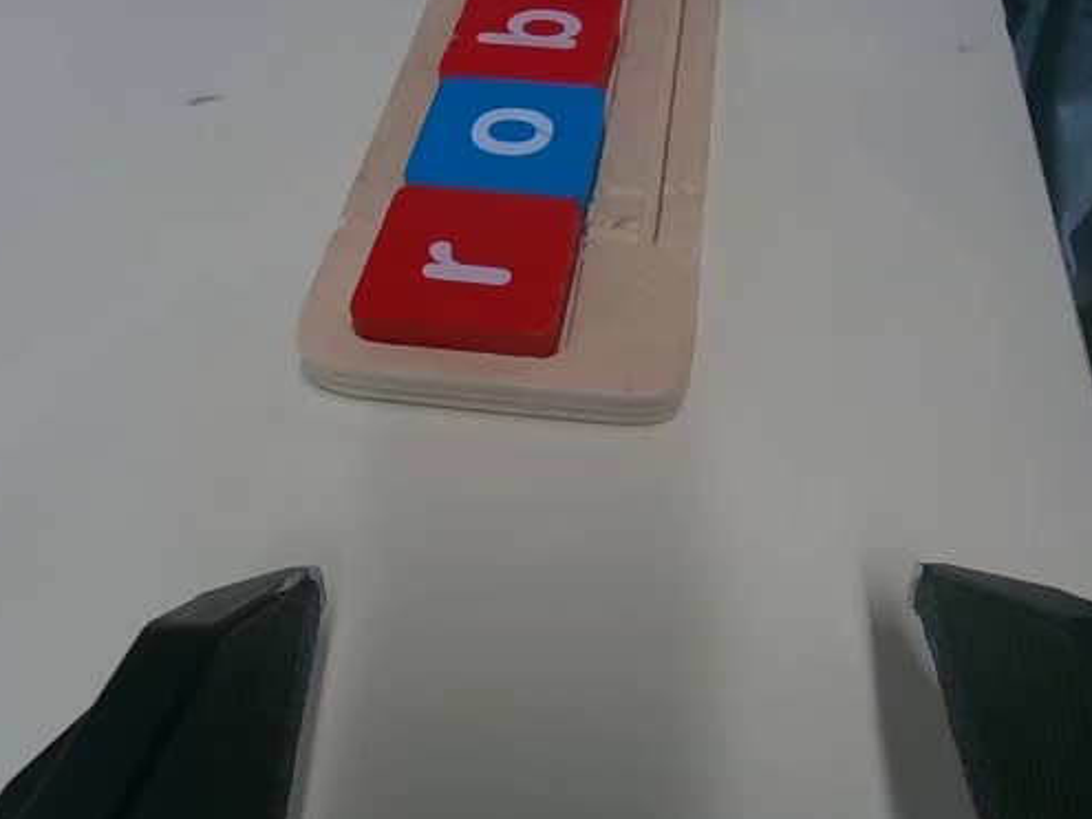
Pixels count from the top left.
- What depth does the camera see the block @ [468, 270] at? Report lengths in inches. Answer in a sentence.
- Measured from the camera, the block @ [468, 270] is 5.2 in away.
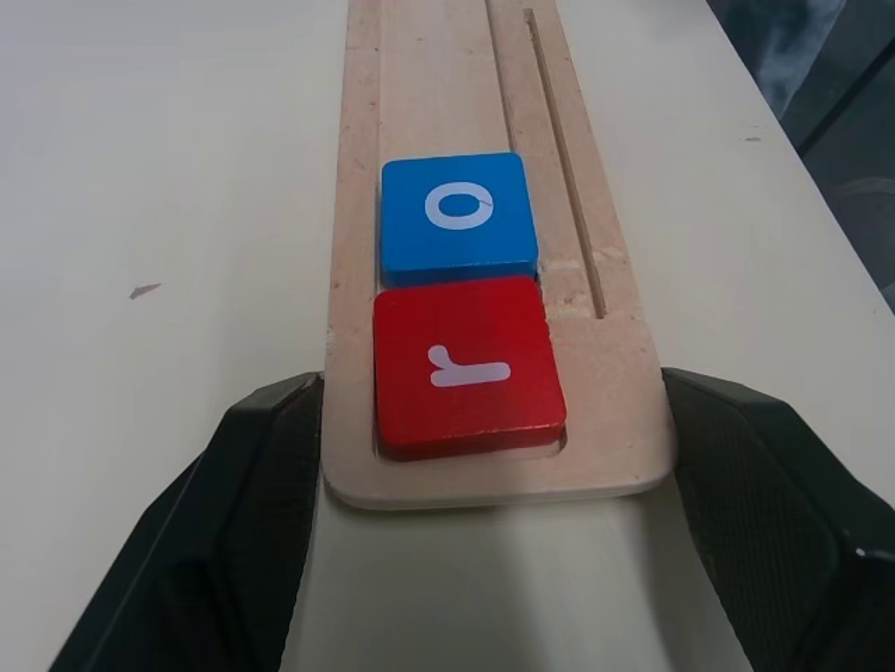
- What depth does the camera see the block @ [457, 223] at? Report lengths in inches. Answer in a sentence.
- Measured from the camera, the block @ [457, 223] is 4.4 in away.
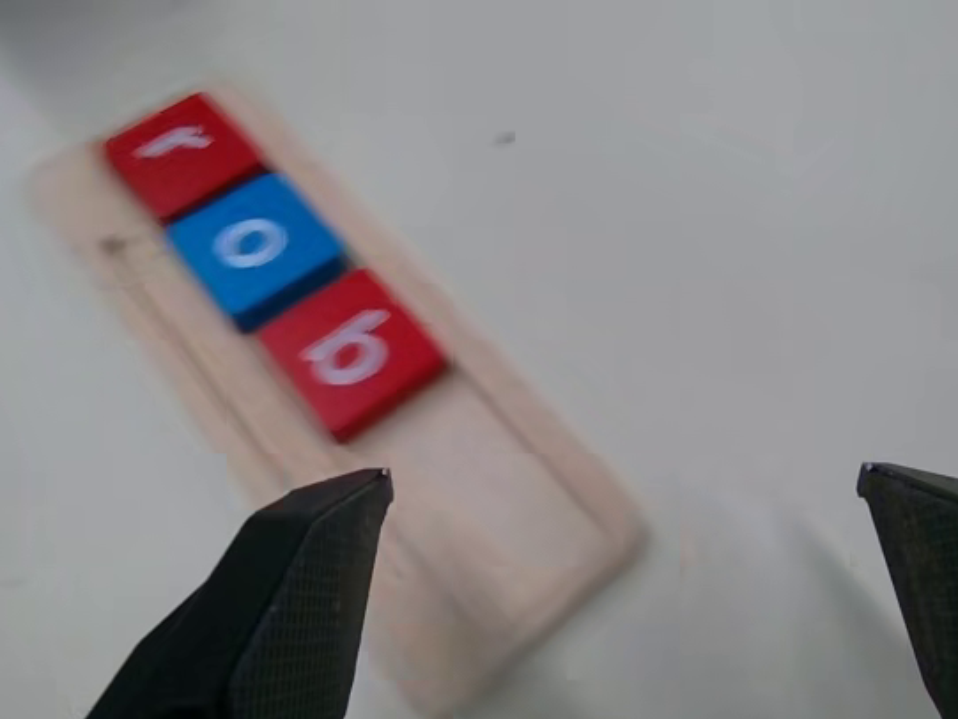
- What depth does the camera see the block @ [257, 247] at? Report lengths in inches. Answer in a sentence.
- Measured from the camera, the block @ [257, 247] is 6.5 in away.
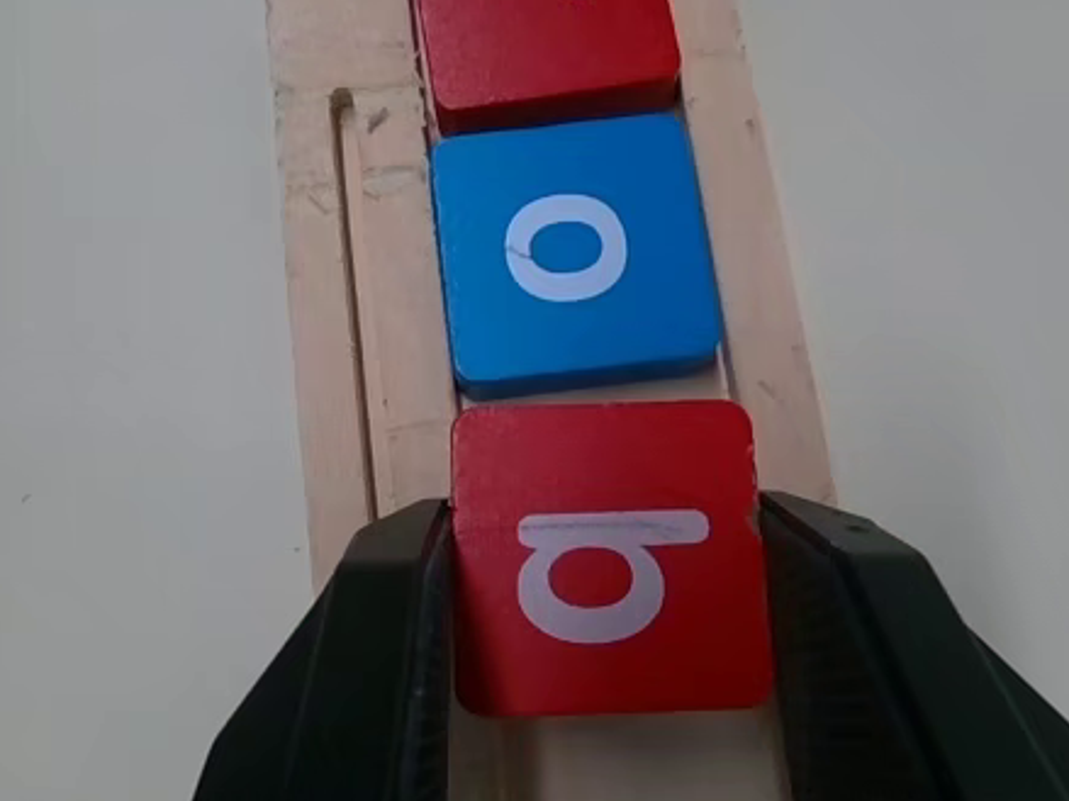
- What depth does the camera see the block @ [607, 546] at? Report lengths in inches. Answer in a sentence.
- Measured from the camera, the block @ [607, 546] is 3.7 in away.
